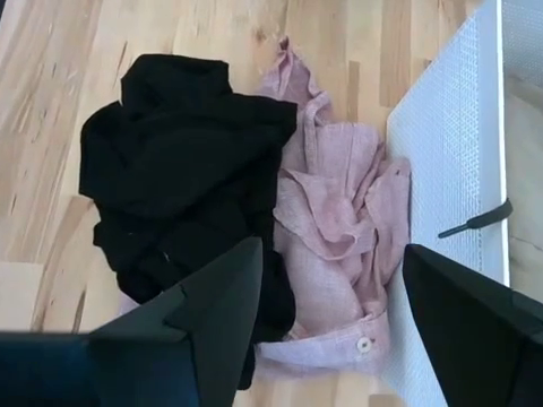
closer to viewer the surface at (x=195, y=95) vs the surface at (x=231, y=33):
surface at (x=195, y=95)
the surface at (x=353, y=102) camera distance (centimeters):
46.7
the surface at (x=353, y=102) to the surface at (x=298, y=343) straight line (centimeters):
30.6
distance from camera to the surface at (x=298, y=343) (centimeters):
30.8
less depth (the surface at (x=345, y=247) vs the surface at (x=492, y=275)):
surface at (x=492, y=275)
